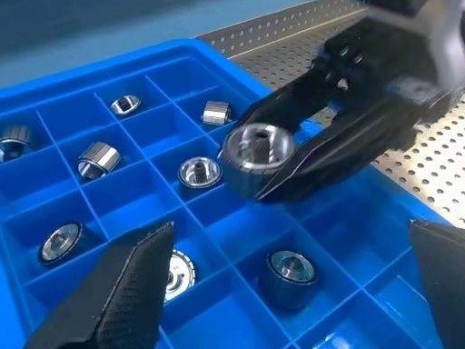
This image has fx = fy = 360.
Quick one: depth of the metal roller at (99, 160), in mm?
270
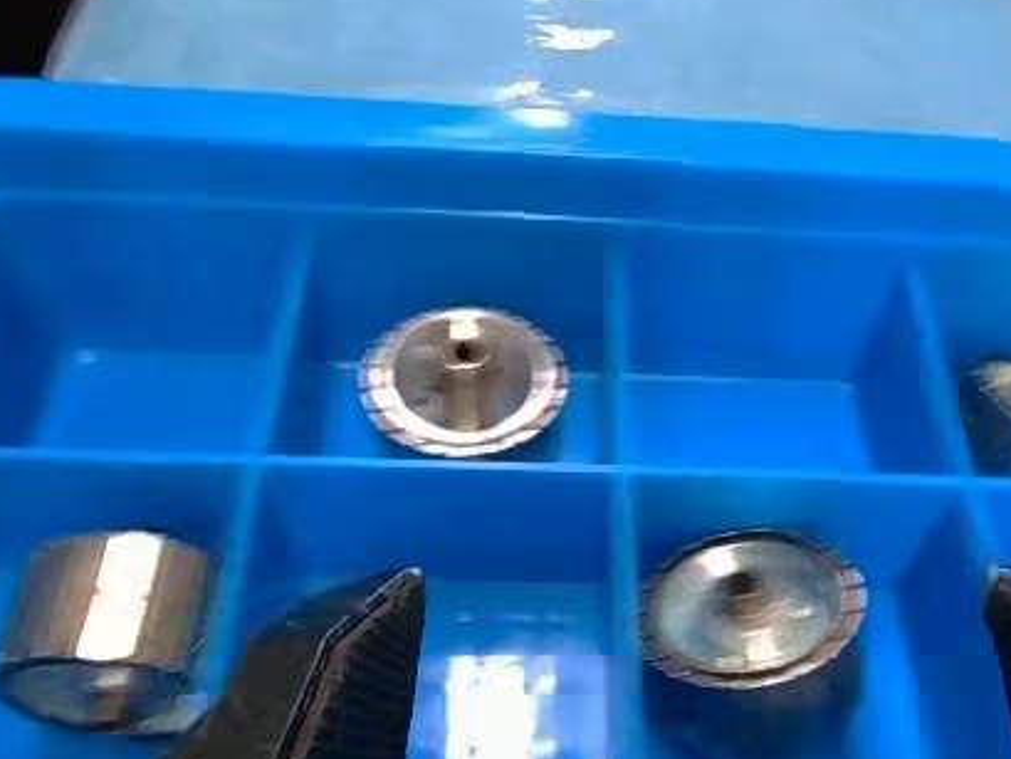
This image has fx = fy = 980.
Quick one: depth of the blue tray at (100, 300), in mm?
180
